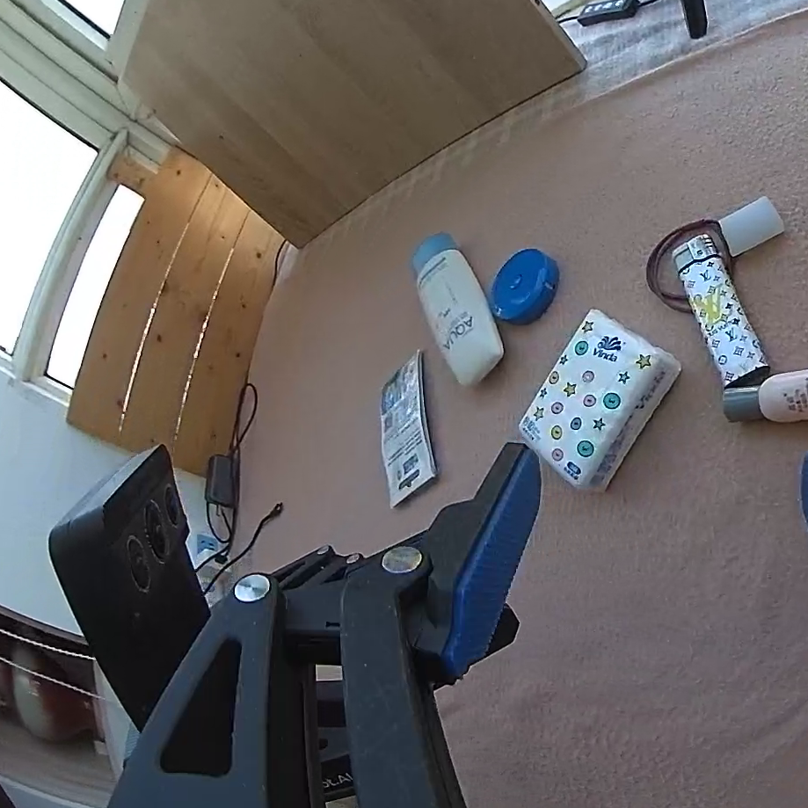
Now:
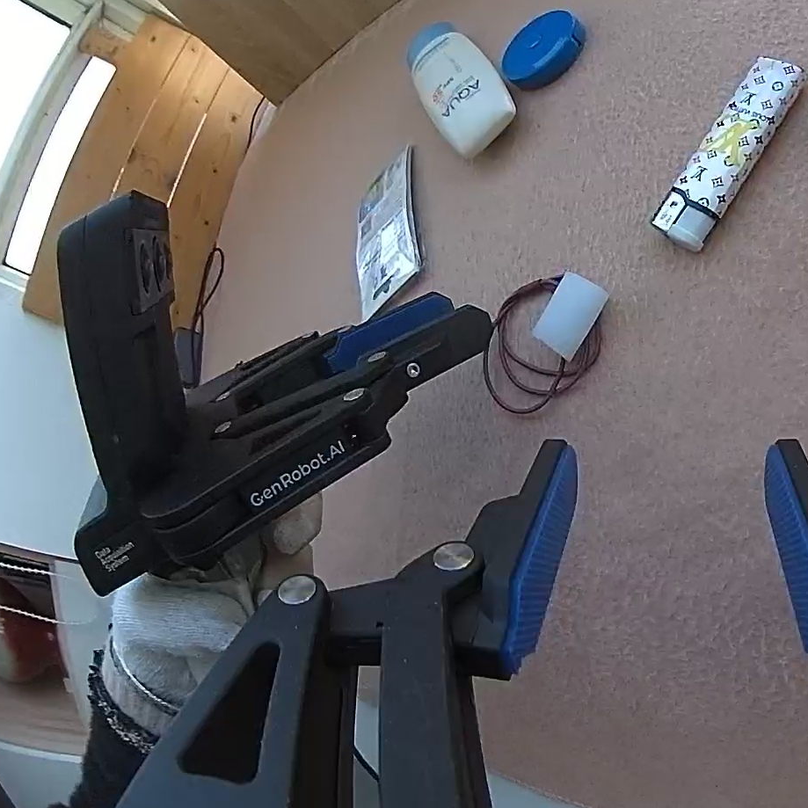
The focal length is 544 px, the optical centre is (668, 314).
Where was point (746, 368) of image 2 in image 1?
[671, 598]
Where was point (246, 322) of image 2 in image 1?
[282, 466]
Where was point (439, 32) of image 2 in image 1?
[438, 248]
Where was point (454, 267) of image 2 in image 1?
[462, 481]
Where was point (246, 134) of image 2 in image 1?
[271, 271]
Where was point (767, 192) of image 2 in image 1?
[691, 462]
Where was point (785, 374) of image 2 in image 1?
[697, 605]
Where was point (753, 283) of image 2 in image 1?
[677, 535]
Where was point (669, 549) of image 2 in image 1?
[620, 711]
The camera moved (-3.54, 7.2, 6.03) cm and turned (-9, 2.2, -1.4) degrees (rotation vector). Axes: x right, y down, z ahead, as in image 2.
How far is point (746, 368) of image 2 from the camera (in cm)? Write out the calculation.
Same point in image 1: (671, 598)
Lens distortion: too large to triangulate
Estimated depth ~ 17.3 cm
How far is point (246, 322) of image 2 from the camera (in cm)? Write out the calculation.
Same point in image 1: (282, 466)
Lens distortion: too large to triangulate
Estimated depth ~ 39.8 cm
